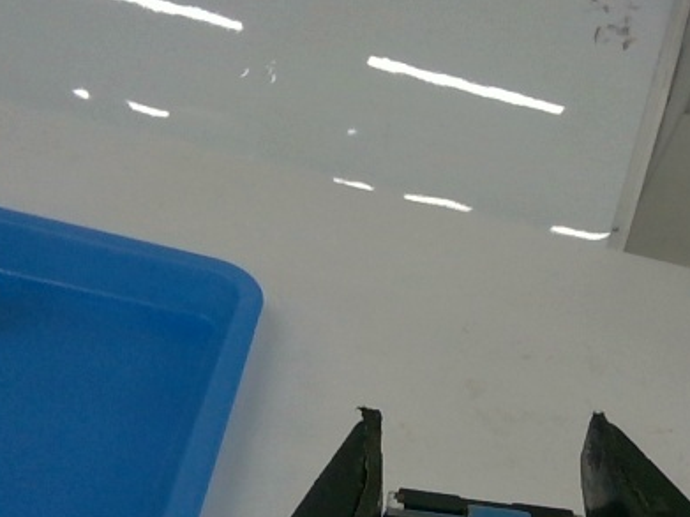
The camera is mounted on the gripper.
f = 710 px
In the depth comparison of pixel <480, 466> and pixel <468, 18>, the closer one is pixel <480, 466>.
Straight-line distance, pixel <150, 463> to pixel <150, 470>: 0.5 cm.
The vector from pixel <187, 422> to pixel <205, 371> has a length of 3.9 cm.
